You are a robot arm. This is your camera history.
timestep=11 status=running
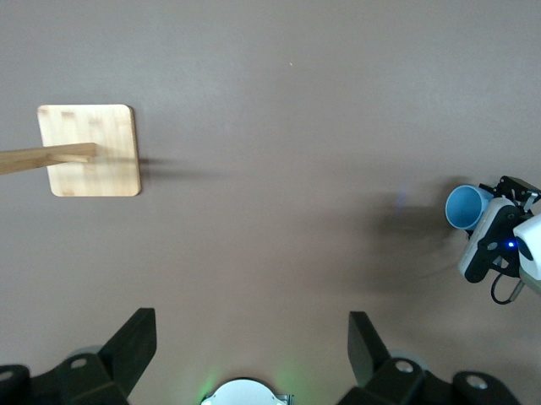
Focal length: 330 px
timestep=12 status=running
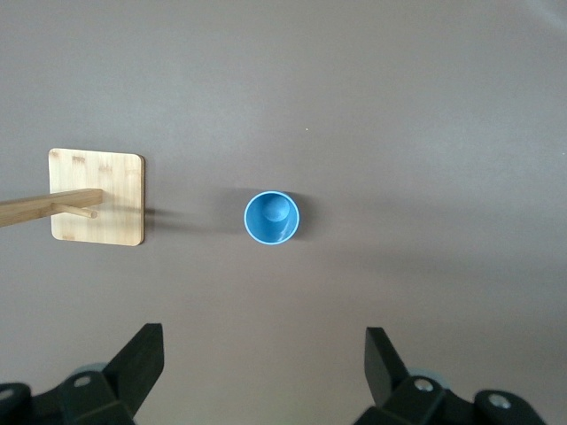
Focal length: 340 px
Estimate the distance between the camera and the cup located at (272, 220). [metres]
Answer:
0.597
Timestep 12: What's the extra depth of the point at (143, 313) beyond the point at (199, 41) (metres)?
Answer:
0.083
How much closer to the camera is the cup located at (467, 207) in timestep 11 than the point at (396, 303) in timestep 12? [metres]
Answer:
0.111
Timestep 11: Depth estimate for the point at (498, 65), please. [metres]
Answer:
0.542
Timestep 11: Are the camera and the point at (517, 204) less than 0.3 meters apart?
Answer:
No
